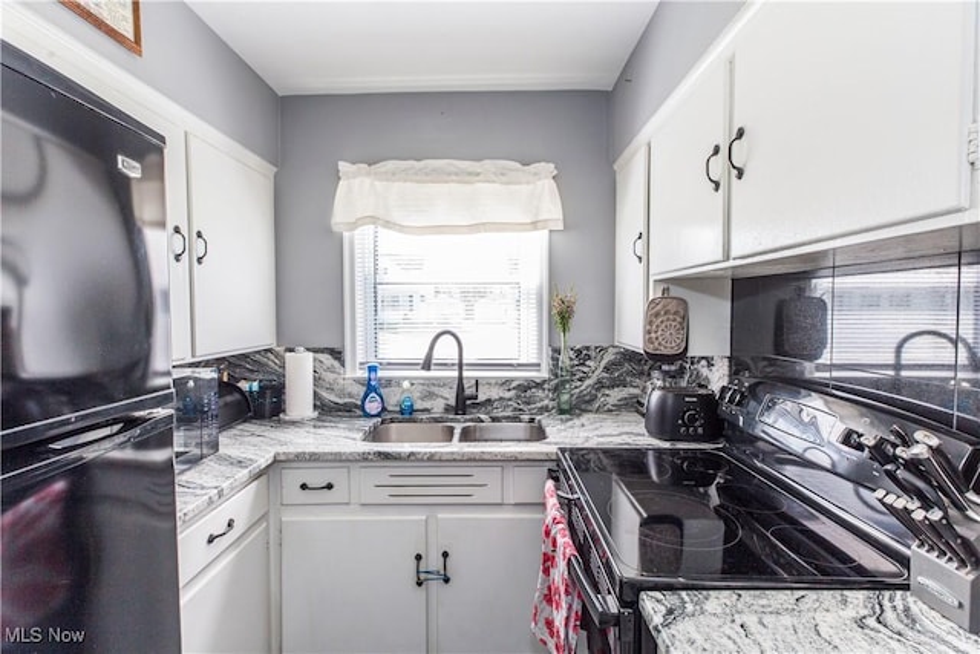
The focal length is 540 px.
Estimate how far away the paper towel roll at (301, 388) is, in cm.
239.6
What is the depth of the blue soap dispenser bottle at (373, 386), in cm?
249.2
